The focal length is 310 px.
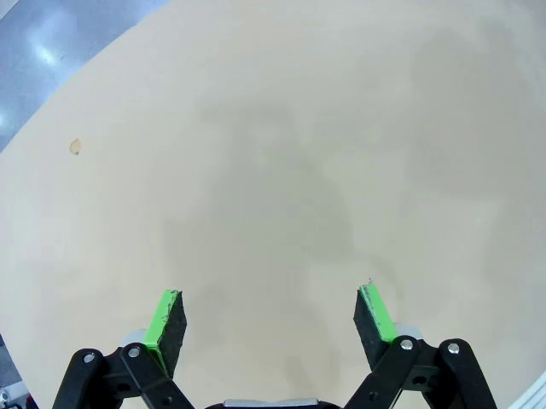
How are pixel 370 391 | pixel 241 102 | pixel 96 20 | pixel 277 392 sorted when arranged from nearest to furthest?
pixel 370 391, pixel 277 392, pixel 241 102, pixel 96 20

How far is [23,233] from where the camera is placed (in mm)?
284

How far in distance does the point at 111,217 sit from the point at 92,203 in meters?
0.030

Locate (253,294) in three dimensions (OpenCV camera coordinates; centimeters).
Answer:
(-1.6, 7.1, 25.1)

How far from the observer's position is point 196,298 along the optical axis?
0.837 feet

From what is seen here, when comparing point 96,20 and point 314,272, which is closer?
point 314,272

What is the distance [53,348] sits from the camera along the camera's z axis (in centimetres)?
26.3

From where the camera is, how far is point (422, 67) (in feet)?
0.854

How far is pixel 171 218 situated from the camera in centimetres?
26.6

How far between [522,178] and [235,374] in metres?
0.334

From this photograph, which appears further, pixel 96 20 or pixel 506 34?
pixel 96 20

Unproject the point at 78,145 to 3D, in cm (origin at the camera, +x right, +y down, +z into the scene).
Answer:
(-21.3, -7.0, 28.8)

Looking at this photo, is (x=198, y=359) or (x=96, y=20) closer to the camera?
(x=198, y=359)

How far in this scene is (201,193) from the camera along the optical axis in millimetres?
266

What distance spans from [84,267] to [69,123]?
0.540ft

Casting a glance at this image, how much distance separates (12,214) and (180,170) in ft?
0.809

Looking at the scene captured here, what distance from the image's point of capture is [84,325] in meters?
0.263

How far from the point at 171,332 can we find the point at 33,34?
95.23 inches

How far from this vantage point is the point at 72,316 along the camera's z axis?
0.869ft

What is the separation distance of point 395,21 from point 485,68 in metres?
0.112

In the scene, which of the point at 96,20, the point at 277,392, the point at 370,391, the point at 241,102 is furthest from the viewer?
the point at 96,20

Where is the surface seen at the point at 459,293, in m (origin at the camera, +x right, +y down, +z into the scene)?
(0.166, 0.075, 0.233)

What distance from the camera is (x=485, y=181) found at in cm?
24.2
